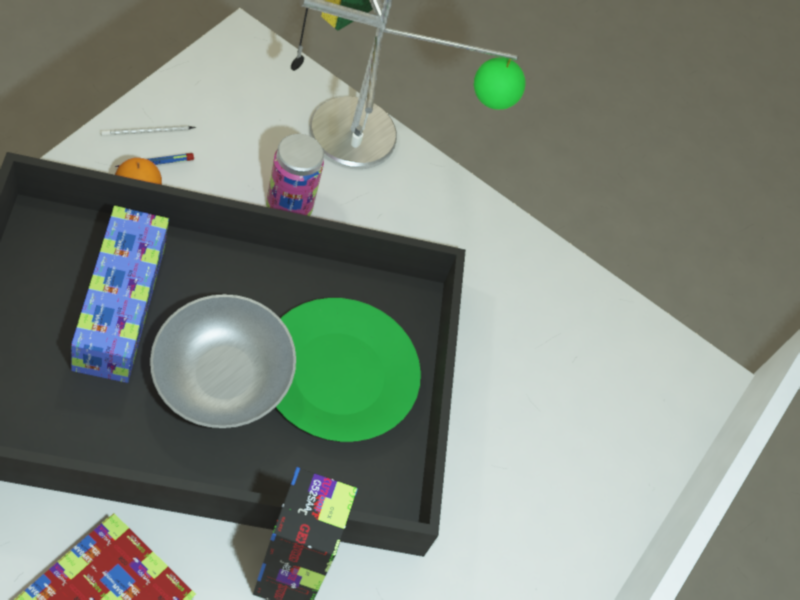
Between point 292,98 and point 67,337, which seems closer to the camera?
point 67,337

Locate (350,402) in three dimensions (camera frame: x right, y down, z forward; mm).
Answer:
(-62, 129, 1423)

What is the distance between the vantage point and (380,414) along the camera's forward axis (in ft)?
4.643

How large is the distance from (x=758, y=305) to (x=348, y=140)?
4.261ft

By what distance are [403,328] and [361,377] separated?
9.8 cm

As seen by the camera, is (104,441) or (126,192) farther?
(126,192)

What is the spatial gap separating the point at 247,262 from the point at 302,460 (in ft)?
0.948

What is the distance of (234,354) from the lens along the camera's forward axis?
4.612ft

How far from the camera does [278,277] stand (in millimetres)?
1501

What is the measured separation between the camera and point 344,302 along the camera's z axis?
1479mm

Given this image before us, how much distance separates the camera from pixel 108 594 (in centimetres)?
121.6

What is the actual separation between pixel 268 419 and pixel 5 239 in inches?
16.25

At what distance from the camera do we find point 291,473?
1363 millimetres

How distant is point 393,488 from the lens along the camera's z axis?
1380 millimetres

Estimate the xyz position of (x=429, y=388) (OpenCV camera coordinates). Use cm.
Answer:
(3.8, 11.4, 146.2)

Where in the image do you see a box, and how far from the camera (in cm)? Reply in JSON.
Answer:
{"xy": [305, 537], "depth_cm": 111.5}

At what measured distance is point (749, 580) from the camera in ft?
7.204

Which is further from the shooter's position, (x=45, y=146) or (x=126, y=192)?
(x=45, y=146)
